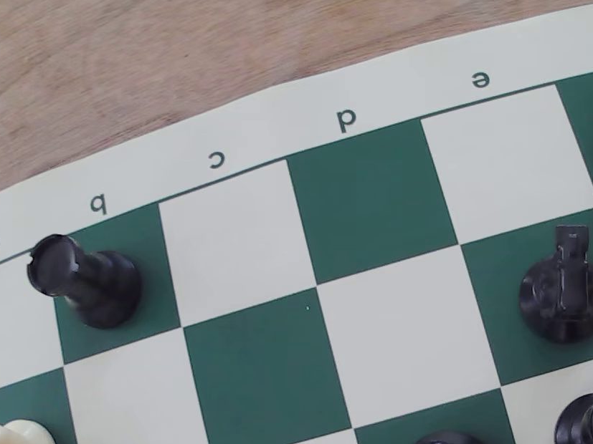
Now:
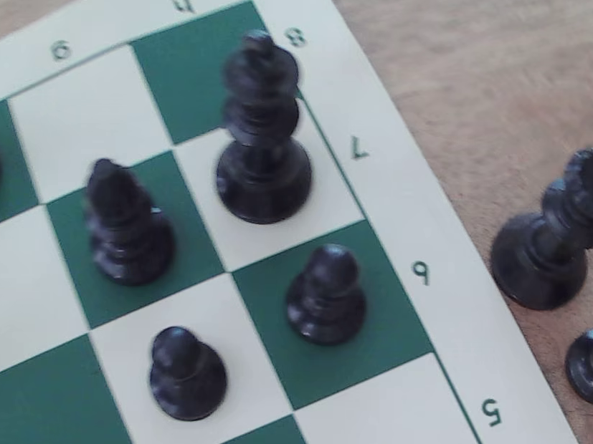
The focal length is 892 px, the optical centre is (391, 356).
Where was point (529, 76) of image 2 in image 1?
out of view
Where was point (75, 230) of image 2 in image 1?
out of view
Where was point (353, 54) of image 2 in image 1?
out of view
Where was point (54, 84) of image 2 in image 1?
out of view
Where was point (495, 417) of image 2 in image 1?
out of view
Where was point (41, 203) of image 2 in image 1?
out of view
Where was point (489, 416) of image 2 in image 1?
out of view
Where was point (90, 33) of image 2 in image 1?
out of view
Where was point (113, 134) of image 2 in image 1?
out of view
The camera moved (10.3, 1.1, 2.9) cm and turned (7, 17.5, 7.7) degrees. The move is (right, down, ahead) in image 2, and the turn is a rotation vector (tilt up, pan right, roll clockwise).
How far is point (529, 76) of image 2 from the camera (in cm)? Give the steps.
Match in image 1: out of view, so can't triangulate
Depth ≈ 23.8 cm
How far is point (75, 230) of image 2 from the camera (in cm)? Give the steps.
Match in image 1: out of view, so can't triangulate
Depth ≈ 20.9 cm
